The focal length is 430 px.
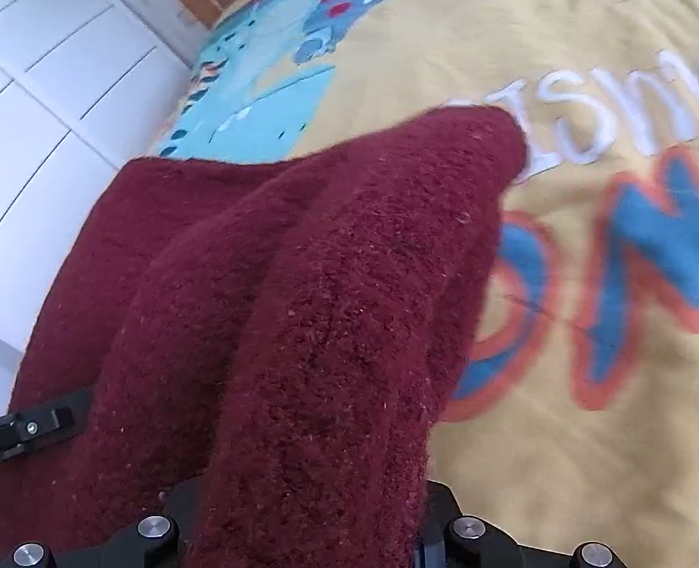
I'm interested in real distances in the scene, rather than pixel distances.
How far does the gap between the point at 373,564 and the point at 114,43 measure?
1.969m

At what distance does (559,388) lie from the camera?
0.156m

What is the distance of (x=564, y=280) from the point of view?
182 mm

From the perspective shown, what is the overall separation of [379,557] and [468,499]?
3.87 inches

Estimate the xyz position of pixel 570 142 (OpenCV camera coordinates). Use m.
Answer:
(0.129, -0.084, 0.220)

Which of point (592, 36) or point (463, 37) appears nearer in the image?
point (592, 36)

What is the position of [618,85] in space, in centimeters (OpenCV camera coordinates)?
(17.9, -13.5, 22.4)

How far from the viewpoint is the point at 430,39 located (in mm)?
413

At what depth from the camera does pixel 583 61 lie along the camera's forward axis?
0.841 feet

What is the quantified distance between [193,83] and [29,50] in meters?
0.756

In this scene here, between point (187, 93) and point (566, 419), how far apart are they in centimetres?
121.2

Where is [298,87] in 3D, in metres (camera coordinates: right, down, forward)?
(-0.064, -0.266, 0.538)

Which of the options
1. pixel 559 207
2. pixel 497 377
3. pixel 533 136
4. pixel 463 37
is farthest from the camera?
pixel 463 37

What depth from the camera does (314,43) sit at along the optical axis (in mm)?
669

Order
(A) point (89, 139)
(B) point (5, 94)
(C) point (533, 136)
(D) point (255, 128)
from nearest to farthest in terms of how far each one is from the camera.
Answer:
(C) point (533, 136) < (D) point (255, 128) < (B) point (5, 94) < (A) point (89, 139)

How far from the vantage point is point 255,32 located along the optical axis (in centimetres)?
99.9

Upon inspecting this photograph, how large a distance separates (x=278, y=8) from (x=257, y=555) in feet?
4.121

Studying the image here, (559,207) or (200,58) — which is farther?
(200,58)

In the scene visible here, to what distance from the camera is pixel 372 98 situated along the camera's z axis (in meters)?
0.388

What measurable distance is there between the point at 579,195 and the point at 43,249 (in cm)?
137.8

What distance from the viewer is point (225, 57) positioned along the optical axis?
1.039 m

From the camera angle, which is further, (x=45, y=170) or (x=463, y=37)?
(x=45, y=170)

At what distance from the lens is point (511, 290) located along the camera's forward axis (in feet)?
0.639
